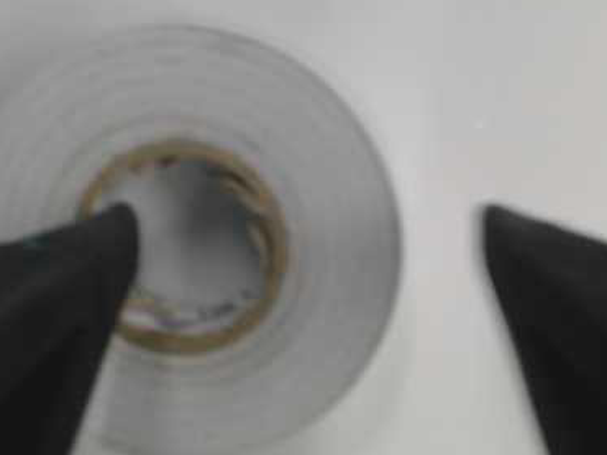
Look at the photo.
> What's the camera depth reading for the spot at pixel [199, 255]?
about 184mm
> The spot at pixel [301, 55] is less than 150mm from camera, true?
no
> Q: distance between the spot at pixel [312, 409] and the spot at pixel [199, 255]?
about 33mm
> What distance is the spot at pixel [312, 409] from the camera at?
about 182mm
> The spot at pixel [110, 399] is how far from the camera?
about 183mm
